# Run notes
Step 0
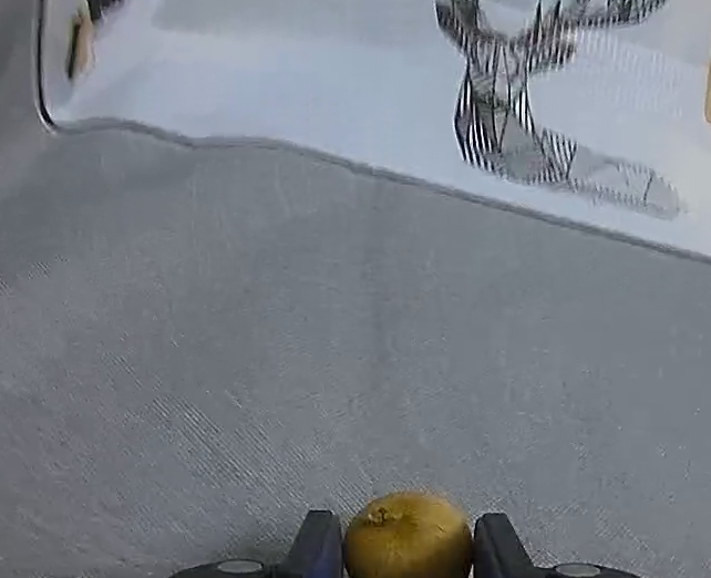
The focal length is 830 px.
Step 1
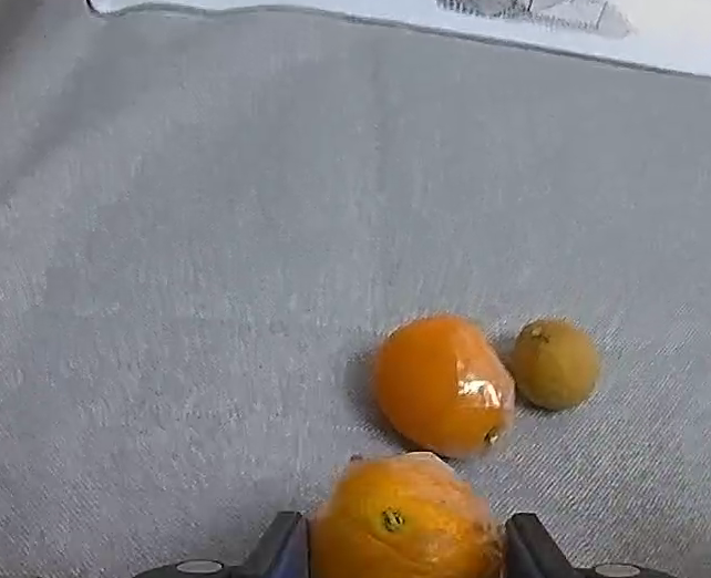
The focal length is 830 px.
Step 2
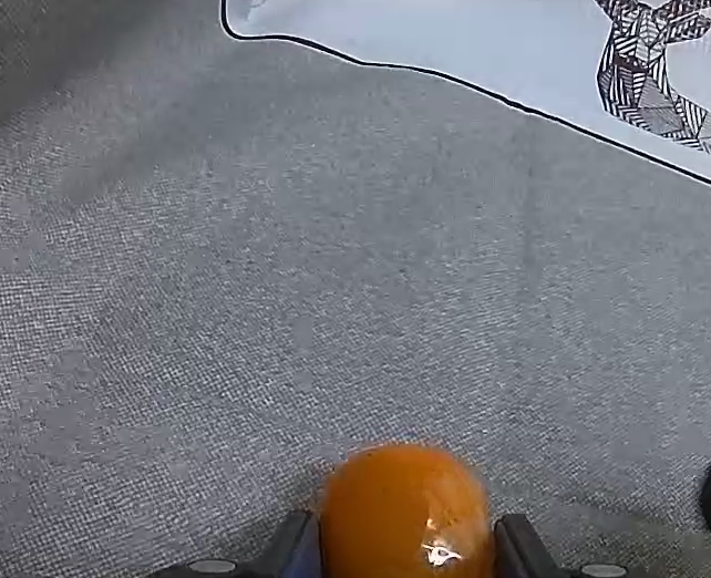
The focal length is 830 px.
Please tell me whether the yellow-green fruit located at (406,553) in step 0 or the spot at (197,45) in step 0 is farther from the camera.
The spot at (197,45) in step 0
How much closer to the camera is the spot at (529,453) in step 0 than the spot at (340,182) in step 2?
44 mm
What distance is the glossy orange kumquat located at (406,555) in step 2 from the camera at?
138 mm
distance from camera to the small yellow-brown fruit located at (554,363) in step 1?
238 mm
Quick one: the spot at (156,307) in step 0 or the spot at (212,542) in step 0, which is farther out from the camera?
The spot at (156,307) in step 0
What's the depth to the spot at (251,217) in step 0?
292 mm
